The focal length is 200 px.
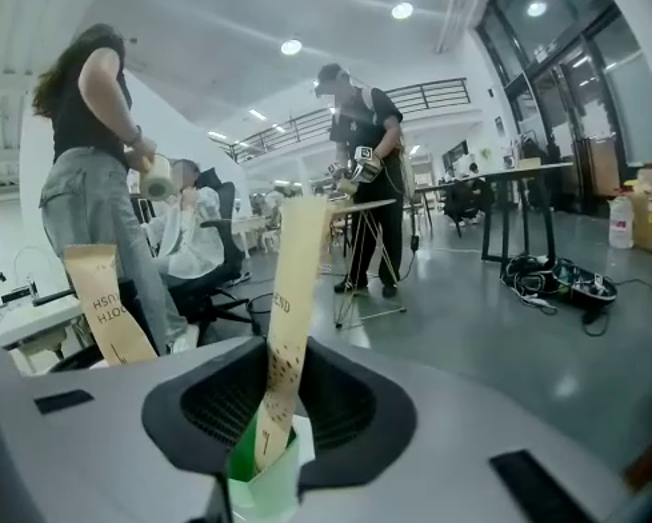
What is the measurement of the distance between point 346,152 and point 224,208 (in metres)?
0.94

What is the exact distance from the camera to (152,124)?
1893 millimetres

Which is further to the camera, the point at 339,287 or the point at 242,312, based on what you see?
the point at 339,287

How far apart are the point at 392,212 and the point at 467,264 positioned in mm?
1027

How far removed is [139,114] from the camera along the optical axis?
164.6cm

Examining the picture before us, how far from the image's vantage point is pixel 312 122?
545.6 cm

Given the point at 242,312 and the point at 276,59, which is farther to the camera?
the point at 276,59

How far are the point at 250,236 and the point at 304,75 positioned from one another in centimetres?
529.5

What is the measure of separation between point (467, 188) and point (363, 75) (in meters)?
4.58

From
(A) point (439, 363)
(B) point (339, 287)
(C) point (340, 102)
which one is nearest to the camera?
(A) point (439, 363)

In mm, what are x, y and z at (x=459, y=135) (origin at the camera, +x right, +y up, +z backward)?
(4157, 3563, -4988)

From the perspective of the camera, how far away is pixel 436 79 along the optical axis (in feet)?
13.25

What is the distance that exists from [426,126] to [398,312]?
556.1 cm

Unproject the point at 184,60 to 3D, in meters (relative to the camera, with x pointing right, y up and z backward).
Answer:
(-3.497, 5.328, -2.921)

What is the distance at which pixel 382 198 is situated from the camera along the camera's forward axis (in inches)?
52.84

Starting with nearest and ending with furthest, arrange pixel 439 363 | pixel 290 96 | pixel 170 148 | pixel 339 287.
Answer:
pixel 439 363, pixel 339 287, pixel 170 148, pixel 290 96

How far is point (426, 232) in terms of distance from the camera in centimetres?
334.8

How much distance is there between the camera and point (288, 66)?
4192mm

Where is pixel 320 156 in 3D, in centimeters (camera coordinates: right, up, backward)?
(-7.8, 311.0, -555.3)

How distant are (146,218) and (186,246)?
52.5 centimetres

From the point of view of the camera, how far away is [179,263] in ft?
2.89

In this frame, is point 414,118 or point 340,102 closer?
point 340,102

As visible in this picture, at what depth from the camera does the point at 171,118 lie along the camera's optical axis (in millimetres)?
2245
